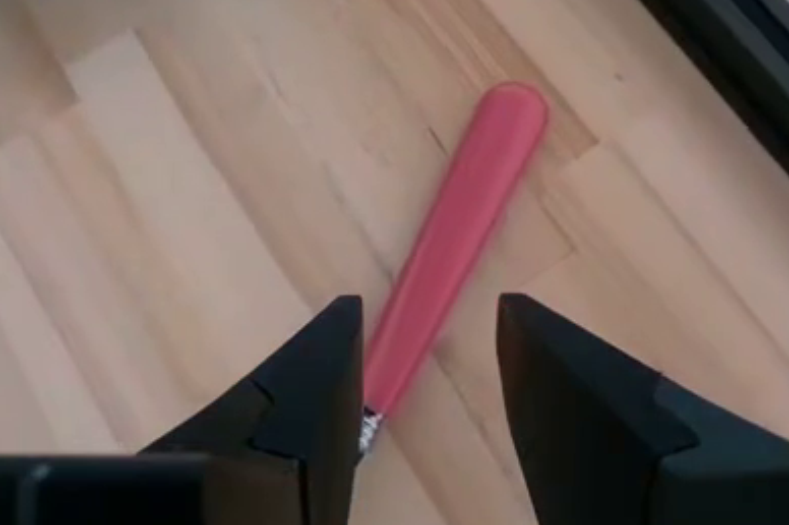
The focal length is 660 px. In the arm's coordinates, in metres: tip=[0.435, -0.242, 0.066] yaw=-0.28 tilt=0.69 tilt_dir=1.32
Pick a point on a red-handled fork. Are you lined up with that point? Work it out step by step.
Red-handled fork: pixel (454, 251)
Where the gripper would land if lowered vertically: (425, 354)
Offset right in the picture ≈ 0.008 m
Offset up in the picture ≈ 0.026 m
Picture right, in the arm's axes = (cos(yaw), sin(yaw)) = (cos(-0.28), sin(-0.28)) = (0.961, -0.276)
Picture up, in the arm's axes = (-sin(yaw), cos(yaw)) = (0.276, 0.961)
Move = offset right · picture right + offset up · picture up = 0.008 · (0.961, -0.276) + 0.026 · (0.276, 0.961) = (0.015, 0.023) m
New position = tip + move = (0.435, -0.242) + (0.015, 0.023) = (0.450, -0.219) m
Length of the move = √(0.015² + 0.023²) = 0.027 m
Lined up (within 0.02 m)? 0.027 ≥ 0.02, so no
